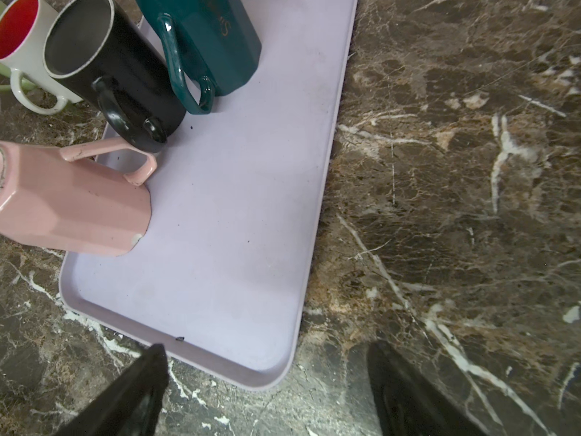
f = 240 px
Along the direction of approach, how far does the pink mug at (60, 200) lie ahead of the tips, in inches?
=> 4.2 inches
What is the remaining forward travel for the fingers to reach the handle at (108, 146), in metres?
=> 0.151 metres
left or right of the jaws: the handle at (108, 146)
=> left
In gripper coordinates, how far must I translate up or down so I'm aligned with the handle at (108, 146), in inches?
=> 1.7 inches up
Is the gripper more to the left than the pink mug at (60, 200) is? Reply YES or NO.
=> NO
